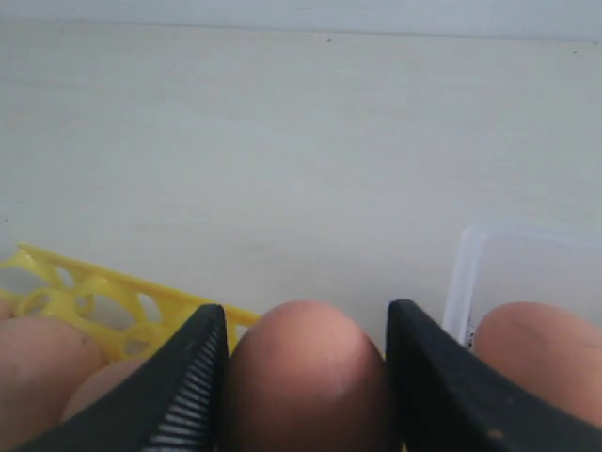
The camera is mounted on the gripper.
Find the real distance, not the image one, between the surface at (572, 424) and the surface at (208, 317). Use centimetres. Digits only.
7.2

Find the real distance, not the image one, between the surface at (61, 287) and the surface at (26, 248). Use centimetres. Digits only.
2.3

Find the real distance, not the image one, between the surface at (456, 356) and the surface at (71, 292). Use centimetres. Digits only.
15.7

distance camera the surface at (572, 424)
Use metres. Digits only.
0.066

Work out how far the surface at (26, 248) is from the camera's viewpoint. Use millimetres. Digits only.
212

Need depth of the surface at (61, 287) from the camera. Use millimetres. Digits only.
215

